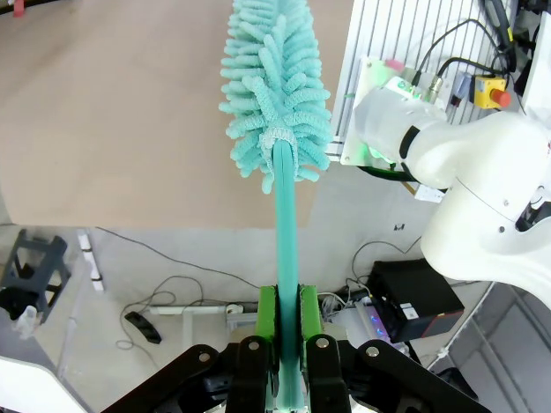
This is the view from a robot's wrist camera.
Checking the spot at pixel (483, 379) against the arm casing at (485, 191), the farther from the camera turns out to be the spot at pixel (483, 379).
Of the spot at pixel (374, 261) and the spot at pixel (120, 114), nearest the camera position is the spot at pixel (120, 114).
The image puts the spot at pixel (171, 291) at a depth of one hundred eighty-four centimetres.
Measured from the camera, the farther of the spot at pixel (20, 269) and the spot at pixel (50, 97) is the spot at pixel (20, 269).
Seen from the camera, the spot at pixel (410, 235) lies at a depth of one hundred ninety-two centimetres.
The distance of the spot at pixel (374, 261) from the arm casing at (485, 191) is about one hundred seventy-three centimetres.
